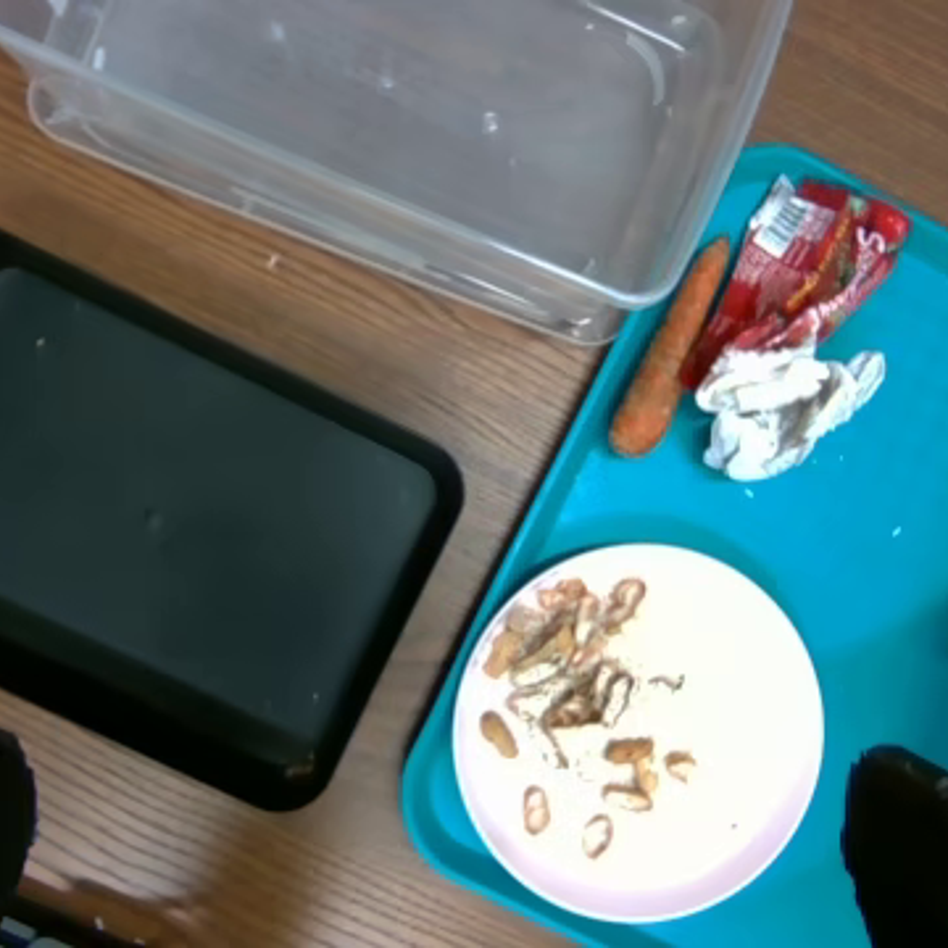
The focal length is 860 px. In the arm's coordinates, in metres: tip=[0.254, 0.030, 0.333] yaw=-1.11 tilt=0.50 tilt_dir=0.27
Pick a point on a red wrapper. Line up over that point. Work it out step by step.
Red wrapper: pixel (822, 240)
Spot straight below the gripper: (371, 566)
Error right in the picture ≈ 0.230 m
Error up in the picture ≈ 0.168 m
Picture right, in the arm's axes = (cos(yaw), sin(yaw)) = (cos(-1.11), sin(-1.11)) = (0.445, -0.896)
Picture up, in the arm's axes = (-sin(yaw), cos(yaw)) = (0.896, 0.445)
Move = error right × picture right + error up × picture up = 0.230 × (0.445, -0.896) + 0.168 × (0.896, 0.445) = (0.253, -0.131) m
New position = tip + move = (0.254, 0.030) + (0.253, -0.131) = (0.507, -0.101) m
Length of the move = √(0.253² + (-0.131)²) = 0.285 m
Already lined up (within 0.02 m)? 0.285 ≥ 0.02, so no
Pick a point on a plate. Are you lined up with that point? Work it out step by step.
Plate: pixel (712, 633)
Spot straight below the gripper: (371, 566)
Error right in the picture ≈ 0.172 m
Error up in the picture ≈ -0.033 m
Picture right, in the arm's axes = (cos(yaw), sin(yaw)) = (cos(-1.11), sin(-1.11)) = (0.445, -0.896)
Picture up, in the arm's axes = (-sin(yaw), cos(yaw)) = (0.896, 0.445)
Move = error right × picture right + error up × picture up = 0.172 × (0.445, -0.896) + (-0.033) × (0.896, 0.445) = (0.047, -0.169) m
New position = tip + move = (0.254, 0.030) + (0.047, -0.169) = (0.301, -0.139) m
Length of the move = √(0.047² + (-0.169)²) = 0.175 m
Lined up (within 0.02 m)? 0.175 ≥ 0.02, so no
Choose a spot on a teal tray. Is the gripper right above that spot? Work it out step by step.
Teal tray: pixel (909, 538)
Spot straight below the gripper: (371, 566)
Error right in the picture ≈ 0.286 m
Error up in the picture ≈ 0.014 m
Picture right, in the arm's axes = (cos(yaw), sin(yaw)) = (cos(-1.11), sin(-1.11)) = (0.445, -0.896)
Picture up, in the arm's axes = (-sin(yaw), cos(yaw)) = (0.896, 0.445)
Move = error right × picture right + error up × picture up = 0.286 × (0.445, -0.896) + 0.014 × (0.896, 0.445) = (0.140, -0.250) m
New position = tip + move = (0.254, 0.030) + (0.140, -0.250) = (0.394, -0.220) m
Length of the move = √(0.140² + (-0.250)²) = 0.287 m
Lined up (within 0.02 m)? 0.287 ≥ 0.02, so no
